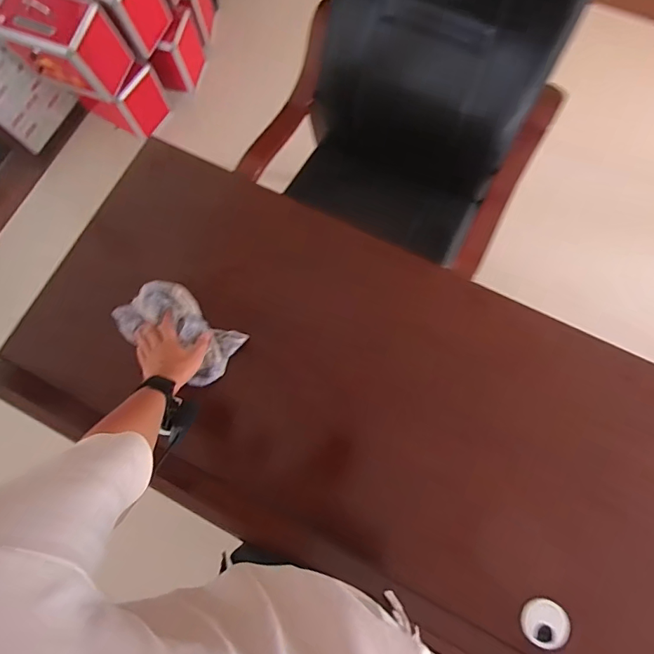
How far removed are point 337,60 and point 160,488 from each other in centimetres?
93.1

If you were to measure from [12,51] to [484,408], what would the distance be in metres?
1.54

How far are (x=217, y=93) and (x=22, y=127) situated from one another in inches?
26.17

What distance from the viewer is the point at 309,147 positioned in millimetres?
1167

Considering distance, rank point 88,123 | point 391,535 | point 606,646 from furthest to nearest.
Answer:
point 88,123
point 391,535
point 606,646

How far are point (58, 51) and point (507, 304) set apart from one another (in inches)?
53.70

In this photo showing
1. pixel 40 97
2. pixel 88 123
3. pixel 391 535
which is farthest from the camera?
pixel 88 123

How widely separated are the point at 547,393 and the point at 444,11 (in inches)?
31.16

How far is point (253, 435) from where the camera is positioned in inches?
37.83

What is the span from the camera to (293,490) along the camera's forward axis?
1.01 meters

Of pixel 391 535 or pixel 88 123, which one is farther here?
pixel 88 123

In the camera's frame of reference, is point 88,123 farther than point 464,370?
Yes

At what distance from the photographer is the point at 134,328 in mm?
787

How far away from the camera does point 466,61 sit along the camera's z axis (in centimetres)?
87.7

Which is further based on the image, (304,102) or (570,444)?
(304,102)

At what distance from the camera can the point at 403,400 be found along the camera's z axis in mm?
1053

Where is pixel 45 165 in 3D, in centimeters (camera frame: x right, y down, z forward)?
(-90.2, -51.5, 140.9)

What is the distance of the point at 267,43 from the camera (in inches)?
65.80

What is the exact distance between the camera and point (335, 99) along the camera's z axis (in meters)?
0.97

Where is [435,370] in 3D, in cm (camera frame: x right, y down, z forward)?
(25.7, 10.2, 104.2)

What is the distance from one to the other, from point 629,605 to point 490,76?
100.7cm

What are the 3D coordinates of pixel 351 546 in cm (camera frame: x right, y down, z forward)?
(5.7, 50.4, 101.2)

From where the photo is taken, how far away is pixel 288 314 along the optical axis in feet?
3.23
